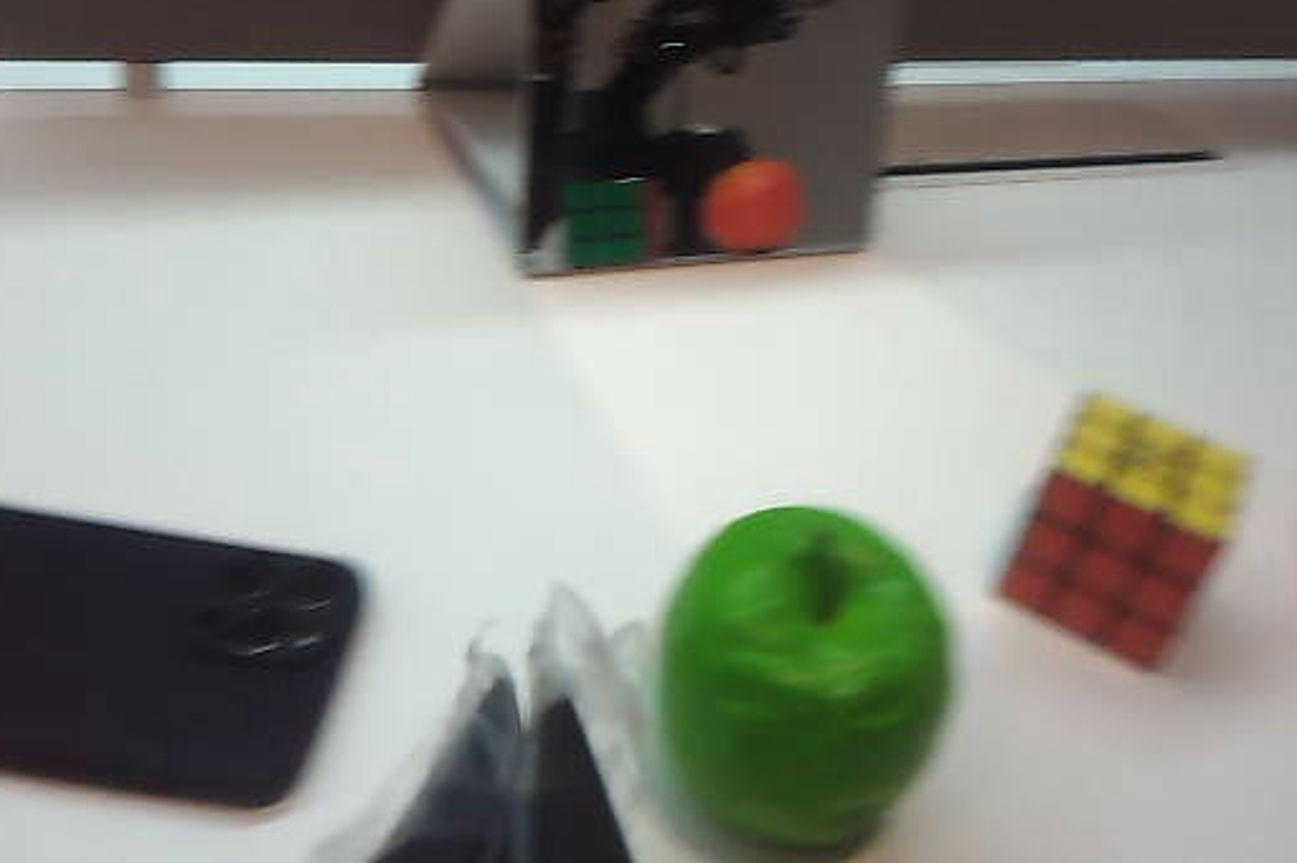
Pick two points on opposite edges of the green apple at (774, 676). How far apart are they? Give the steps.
True size ≈ 7.1 cm
Endpoints: (661, 676), (948, 676)
Size in pixels = 948 − 661 = 287 px
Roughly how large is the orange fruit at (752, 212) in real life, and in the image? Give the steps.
True size ≈ 4.6 cm
Endpoints: (752, 158), (752, 250)
Size in pixels = 250 − 158 = 92 px
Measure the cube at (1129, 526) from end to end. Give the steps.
True size ≈ 7.8 cm
Endpoints: (1079, 636), (1174, 428)
Size in pixels = √((1174 − 1079)² + (636 − 428)²) = 229 px
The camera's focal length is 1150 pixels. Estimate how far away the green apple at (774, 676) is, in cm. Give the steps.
Depth = focal length × true size ÷ size in pixels = 1150 × 7.1 ÷ 287 = 28.4 cm
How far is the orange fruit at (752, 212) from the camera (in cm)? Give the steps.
Depth = focal length × true size ÷ size in pixels = 1150 × 4.6 ÷ 92 = 57.5 cm
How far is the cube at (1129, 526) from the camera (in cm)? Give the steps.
Depth = focal length × true size ÷ size in pixels = 1150 × 7.8 ÷ 229 = 39.2 cm
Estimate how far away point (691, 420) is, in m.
0.461
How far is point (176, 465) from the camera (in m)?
0.394
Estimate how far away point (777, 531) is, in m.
0.307
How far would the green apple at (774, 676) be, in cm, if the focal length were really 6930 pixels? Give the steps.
Depth = focal length × true size ÷ size in pixels = 6930 × 7.1 ÷ 287 = 171.4 cm
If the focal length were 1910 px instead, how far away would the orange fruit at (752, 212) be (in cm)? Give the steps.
Depth = focal length × true size ÷ size in pixels = 1910 × 4.6 ÷ 92 = 95.5 cm
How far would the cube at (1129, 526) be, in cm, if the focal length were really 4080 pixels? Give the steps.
Depth = focal length × true size ÷ size in pixels = 4080 × 7.8 ÷ 229 = 139.0 cm
